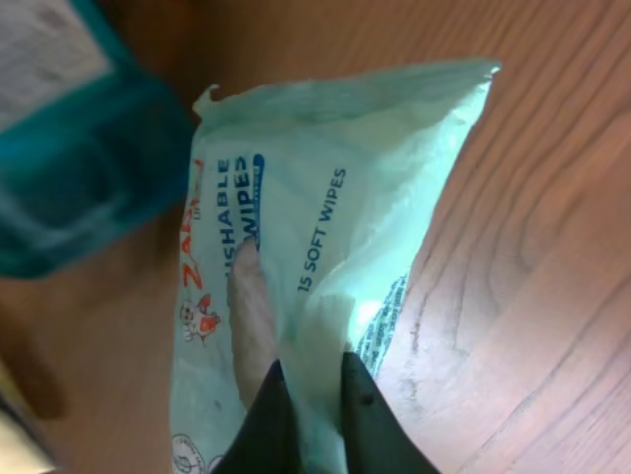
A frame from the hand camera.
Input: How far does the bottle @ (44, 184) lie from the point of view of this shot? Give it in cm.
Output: approximately 11.6 cm
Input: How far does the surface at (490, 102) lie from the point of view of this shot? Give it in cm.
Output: approximately 17.4 cm
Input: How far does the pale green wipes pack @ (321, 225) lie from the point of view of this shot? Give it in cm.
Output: approximately 8.5 cm
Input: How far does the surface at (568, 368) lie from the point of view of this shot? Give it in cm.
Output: approximately 22.5 cm
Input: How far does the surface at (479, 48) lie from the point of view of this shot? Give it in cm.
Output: approximately 16.6 cm
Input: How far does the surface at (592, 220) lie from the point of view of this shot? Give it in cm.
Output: approximately 20.1 cm
